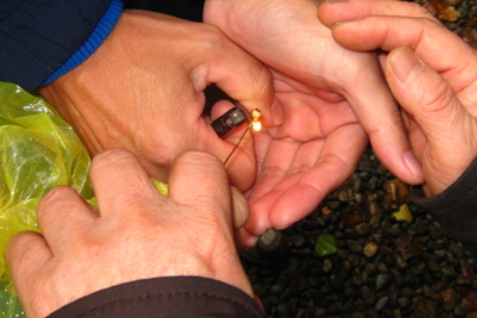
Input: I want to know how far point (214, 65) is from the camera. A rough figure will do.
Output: 38 centimeters
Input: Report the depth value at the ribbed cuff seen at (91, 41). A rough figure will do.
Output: 35 centimeters
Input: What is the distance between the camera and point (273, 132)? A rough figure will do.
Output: 42 centimeters
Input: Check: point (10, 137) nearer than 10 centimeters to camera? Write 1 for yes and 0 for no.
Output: 0
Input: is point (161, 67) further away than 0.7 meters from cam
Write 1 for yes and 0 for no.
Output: 0
